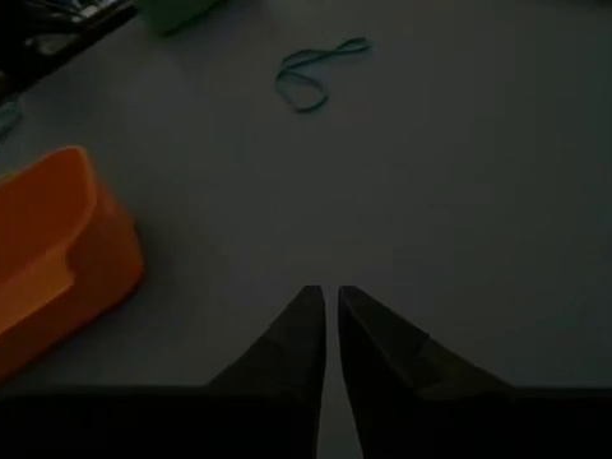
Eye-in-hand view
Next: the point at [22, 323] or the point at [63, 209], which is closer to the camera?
point at [22, 323]
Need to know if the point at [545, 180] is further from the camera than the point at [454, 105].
no
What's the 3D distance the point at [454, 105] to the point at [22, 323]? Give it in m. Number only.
0.274
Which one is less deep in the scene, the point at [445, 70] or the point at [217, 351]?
point at [217, 351]
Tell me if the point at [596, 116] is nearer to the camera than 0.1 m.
no
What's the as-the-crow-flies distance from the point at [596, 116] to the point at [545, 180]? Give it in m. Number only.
0.050
